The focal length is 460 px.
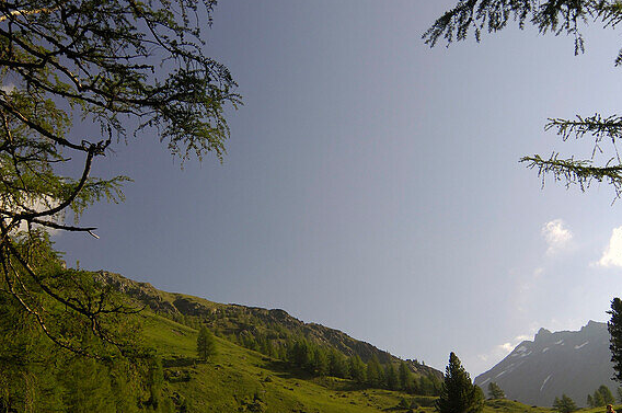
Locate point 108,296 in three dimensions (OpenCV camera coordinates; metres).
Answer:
(-3.00, 1.35, 6.43)

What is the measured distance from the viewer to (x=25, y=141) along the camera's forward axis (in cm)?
674

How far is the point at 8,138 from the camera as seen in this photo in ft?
21.9

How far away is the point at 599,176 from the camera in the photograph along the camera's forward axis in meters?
9.84

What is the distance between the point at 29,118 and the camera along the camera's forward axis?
20.3 ft

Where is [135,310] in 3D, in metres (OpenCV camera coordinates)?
(-2.44, 1.45, 5.99)

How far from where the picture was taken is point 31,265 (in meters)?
6.39

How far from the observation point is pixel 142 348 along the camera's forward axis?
6.14 meters

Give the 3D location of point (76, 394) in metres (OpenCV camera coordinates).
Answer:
(-23.53, 18.86, 42.34)

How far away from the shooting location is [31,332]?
6.41 m

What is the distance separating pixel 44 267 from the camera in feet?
22.7

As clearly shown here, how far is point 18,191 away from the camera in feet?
22.0
